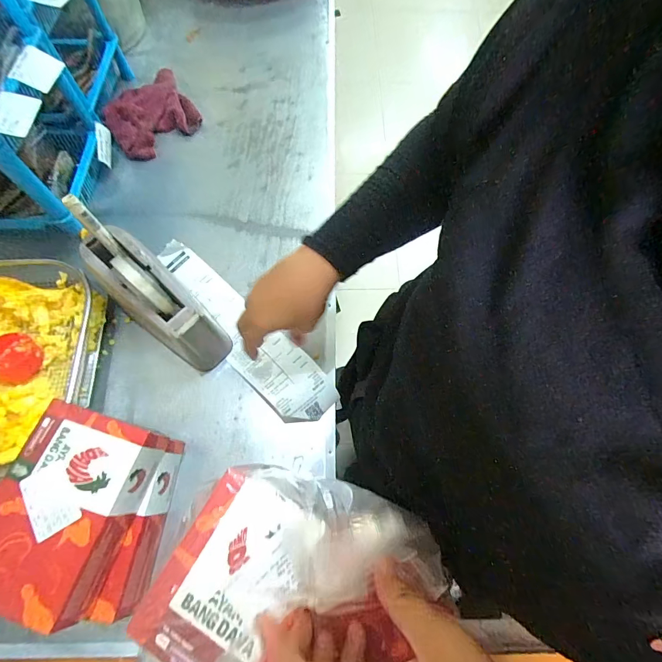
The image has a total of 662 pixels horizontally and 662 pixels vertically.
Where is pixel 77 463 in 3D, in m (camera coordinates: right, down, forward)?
(-0.244, 0.127, 0.357)

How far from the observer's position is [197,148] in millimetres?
644

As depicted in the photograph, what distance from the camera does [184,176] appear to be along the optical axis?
0.623m

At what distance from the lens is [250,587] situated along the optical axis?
0.786ft

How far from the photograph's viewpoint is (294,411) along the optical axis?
463 mm

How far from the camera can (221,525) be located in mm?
250

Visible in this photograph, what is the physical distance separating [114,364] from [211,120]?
0.452 metres

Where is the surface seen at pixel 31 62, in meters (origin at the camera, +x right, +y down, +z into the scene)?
(-0.356, -0.319, 0.441)

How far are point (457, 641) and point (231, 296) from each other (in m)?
0.458

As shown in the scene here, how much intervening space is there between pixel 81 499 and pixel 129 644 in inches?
7.34

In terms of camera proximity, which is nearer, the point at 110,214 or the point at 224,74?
the point at 110,214

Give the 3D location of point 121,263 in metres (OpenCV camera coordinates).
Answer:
(-0.247, -0.080, 0.437)

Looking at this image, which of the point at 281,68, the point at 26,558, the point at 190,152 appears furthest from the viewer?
the point at 281,68

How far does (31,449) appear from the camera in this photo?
1.193 ft

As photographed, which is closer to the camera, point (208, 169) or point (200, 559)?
point (200, 559)

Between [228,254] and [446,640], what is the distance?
0.508m

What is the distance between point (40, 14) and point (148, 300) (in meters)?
0.393

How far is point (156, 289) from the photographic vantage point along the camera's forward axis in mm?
449

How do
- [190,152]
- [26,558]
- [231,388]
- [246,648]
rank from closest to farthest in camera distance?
[246,648] < [26,558] < [231,388] < [190,152]

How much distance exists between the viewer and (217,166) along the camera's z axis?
0.633 meters

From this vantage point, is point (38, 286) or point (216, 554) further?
point (38, 286)

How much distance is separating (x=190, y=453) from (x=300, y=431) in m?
0.140

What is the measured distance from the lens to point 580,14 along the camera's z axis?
0.207m
